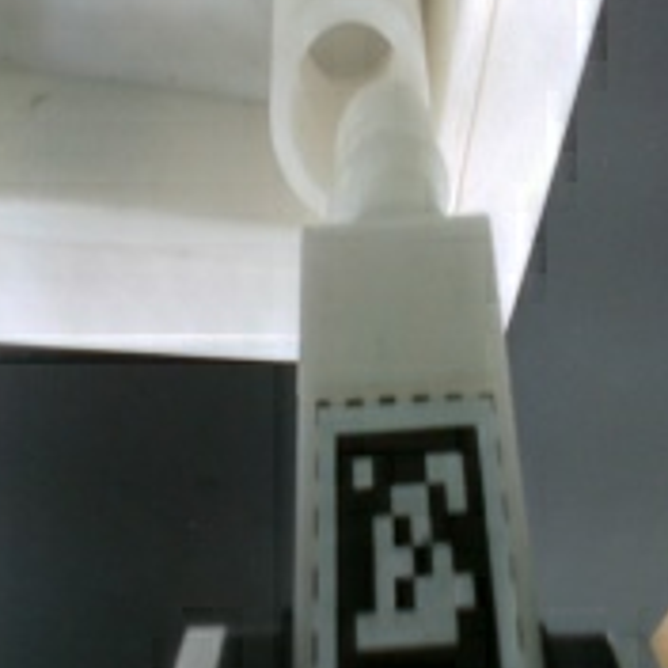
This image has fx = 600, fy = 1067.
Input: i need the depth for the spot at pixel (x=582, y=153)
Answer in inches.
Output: Depth: 6.7 in.
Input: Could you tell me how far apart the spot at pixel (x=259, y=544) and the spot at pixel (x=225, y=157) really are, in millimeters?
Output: That's roughly 131 mm.
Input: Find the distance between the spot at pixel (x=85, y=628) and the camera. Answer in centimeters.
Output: 27.4 cm, roughly.
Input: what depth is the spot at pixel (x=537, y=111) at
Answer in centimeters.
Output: Somewhere near 12.5 cm.
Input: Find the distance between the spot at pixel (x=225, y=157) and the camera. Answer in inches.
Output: About 5.6 in from the camera.
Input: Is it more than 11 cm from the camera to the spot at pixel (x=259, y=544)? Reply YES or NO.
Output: YES
